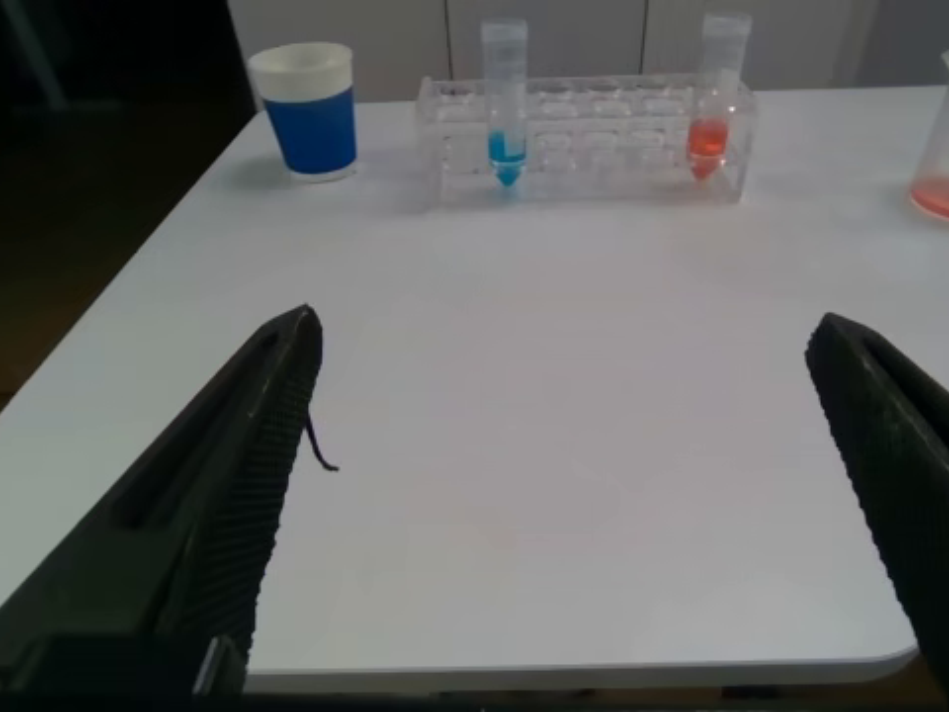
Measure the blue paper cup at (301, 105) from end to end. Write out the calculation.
True span ≈ 10.7 cm
Edge pixels: (298, 44), (305, 178)
Span in the image = √((305 - 298)² + (178 - 44)²) = 134 px
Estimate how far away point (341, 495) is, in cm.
28.2
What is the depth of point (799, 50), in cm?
108.0
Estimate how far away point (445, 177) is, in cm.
48.7
